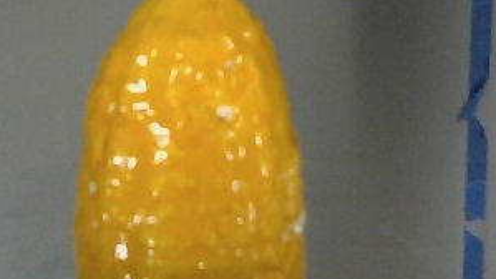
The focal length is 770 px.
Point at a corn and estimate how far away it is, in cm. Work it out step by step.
Position in the image: (191, 190)
Endpoints: (76, 215), (302, 213)
Span in the image = sqrt((302 - 76)**2 + (215 - 213)**2) = 226 px
True span ~ 4.0 cm
Depth = focal length * true span / span in the image = 770 * 4.0 / 226 = 13.6 cm
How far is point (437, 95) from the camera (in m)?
0.352
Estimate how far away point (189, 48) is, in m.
0.135
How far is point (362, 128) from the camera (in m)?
0.351
